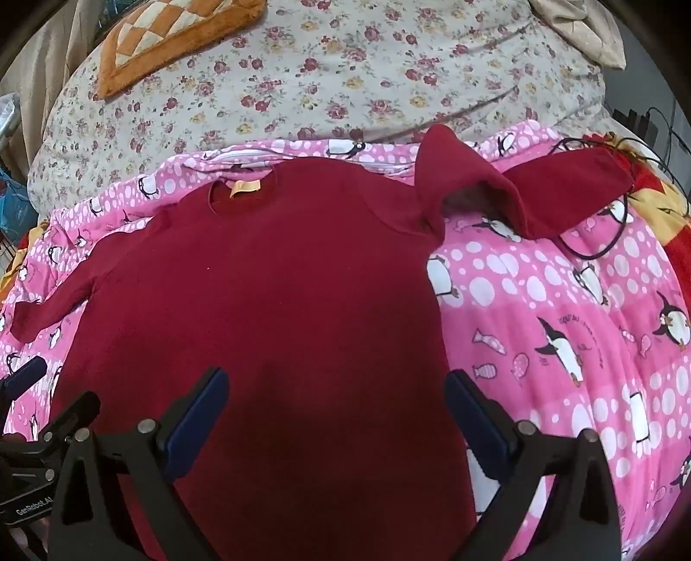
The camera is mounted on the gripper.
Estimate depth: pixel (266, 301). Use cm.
18.3 cm
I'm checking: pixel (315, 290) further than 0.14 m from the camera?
Yes
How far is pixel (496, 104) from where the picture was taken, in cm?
26.3 cm
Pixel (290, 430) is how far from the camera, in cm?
12.5 cm
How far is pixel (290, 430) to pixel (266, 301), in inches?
3.6 in
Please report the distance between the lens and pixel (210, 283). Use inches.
8.1 in
